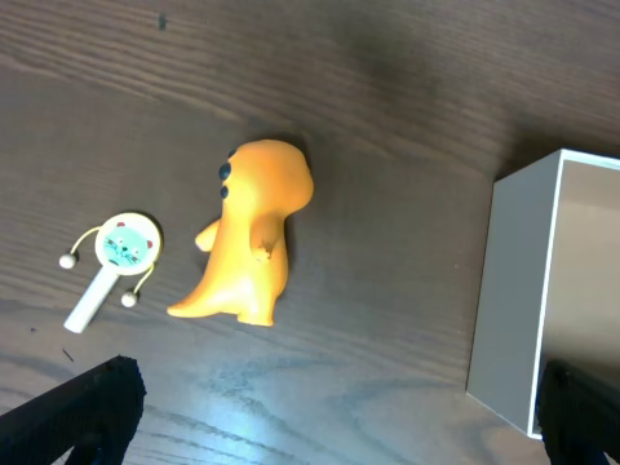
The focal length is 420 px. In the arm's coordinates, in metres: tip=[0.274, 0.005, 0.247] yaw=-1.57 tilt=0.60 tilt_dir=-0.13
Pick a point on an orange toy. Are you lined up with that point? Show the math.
Orange toy: pixel (262, 173)
Where the gripper would land, going straight down: (303, 316)
Gap right in the image ≈ -0.033 m
Gap up in the image ≈ 0.103 m
Image right, in the arm's axes = (cos(yaw), sin(yaw)) = (cos(-1.57), sin(-1.57)) = (0.001, -1.000)
Image up, in the arm's axes = (-sin(yaw), cos(yaw)) = (1.000, 0.001)
Move = gap right * image right + gap up * image up = -0.033 * (0.001, -1.000) + 0.103 * (1.000, 0.001) = (0.103, 0.033) m
New position = tip + move = (0.274, 0.005) + (0.103, 0.033) = (0.377, 0.038) m
Distance to move = sqrt(0.103^2 + 0.033^2) = 0.108 m
Lined up (within 0.02 m)? 0.108 >= 0.02, so no
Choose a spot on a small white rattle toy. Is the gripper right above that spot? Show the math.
Small white rattle toy: pixel (128, 239)
Where the gripper would land, going straight down: (303, 316)
Gap right in the image ≈ -0.143 m
Gap up in the image ≈ 0.060 m
Image right, in the arm's axes = (cos(yaw), sin(yaw)) = (cos(-1.57), sin(-1.57)) = (0.001, -1.000)
Image up, in the arm's axes = (-sin(yaw), cos(yaw)) = (1.000, 0.001)
Move = gap right * image right + gap up * image up = -0.143 * (0.001, -1.000) + 0.060 * (1.000, 0.001) = (0.060, 0.143) m
New position = tip + move = (0.274, 0.005) + (0.060, 0.143) = (0.334, 0.148) m
Distance to move = sqrt(0.060^2 + 0.143^2) = 0.155 m
Lined up (within 0.02 m)? 0.155 >= 0.02, so no
